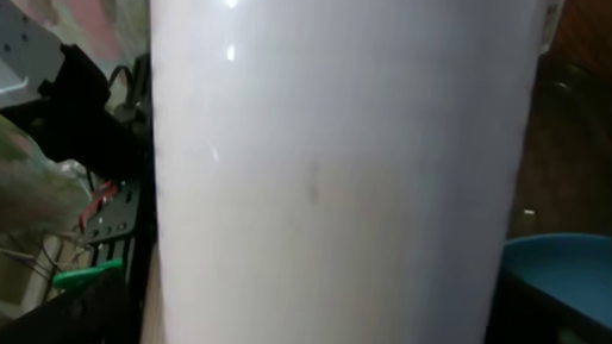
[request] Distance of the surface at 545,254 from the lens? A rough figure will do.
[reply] 10 inches
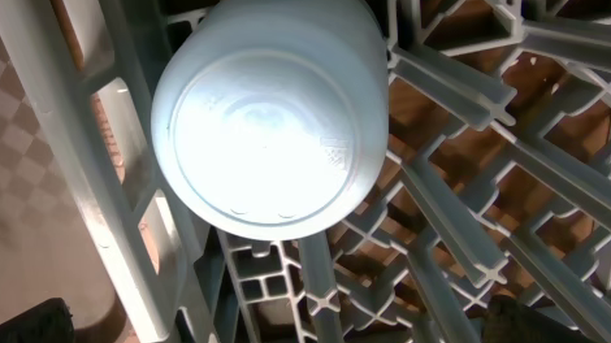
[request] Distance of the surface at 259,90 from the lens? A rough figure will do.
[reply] 4 inches
